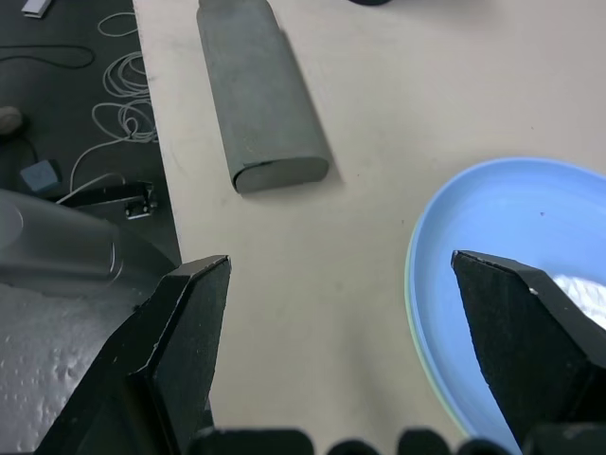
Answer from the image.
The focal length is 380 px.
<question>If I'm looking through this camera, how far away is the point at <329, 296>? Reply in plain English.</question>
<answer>Its depth is about 20.6 cm.</answer>
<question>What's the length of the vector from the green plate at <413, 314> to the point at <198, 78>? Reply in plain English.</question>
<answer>They're about 21.5 cm apart.</answer>
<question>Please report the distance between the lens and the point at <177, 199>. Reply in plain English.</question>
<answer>Depth: 22.3 cm.</answer>
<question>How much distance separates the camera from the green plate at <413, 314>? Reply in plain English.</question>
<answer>It's about 18.0 cm away.</answer>
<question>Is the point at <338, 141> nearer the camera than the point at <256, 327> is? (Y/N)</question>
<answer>N.</answer>
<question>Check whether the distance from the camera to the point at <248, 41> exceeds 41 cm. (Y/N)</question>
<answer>N.</answer>
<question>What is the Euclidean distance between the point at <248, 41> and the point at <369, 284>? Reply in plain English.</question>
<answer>Best guess: 19.5 cm.</answer>
